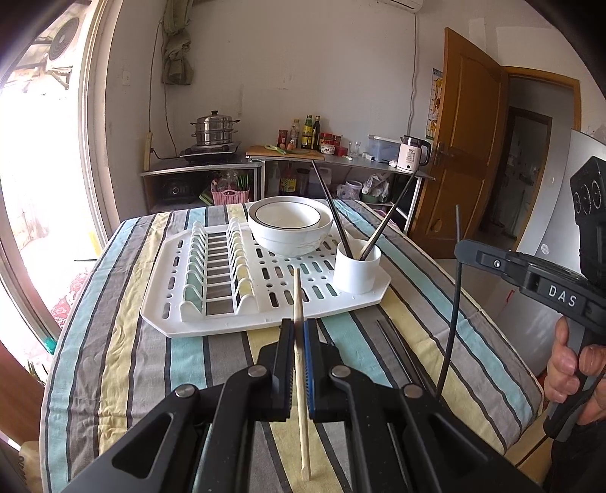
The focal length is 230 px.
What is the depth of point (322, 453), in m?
0.170
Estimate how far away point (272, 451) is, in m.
0.170
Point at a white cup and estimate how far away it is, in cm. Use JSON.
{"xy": [354, 276], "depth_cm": 33.4}
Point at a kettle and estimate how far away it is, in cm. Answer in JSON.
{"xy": [411, 148], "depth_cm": 119.1}
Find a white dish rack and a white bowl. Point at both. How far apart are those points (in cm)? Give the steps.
White dish rack: at (213, 281), depth ≈ 35.5 cm
White bowl: at (285, 242), depth ≈ 37.0 cm
Gap in the image plane ≈ 13.1 cm
Depth gap = 37.0 − 35.5 = 1.5 cm
Total distance = √(gap in the image plane² + depth gap²) = √(13.1² + 1.5²) = 13.2 cm
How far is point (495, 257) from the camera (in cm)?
12.4
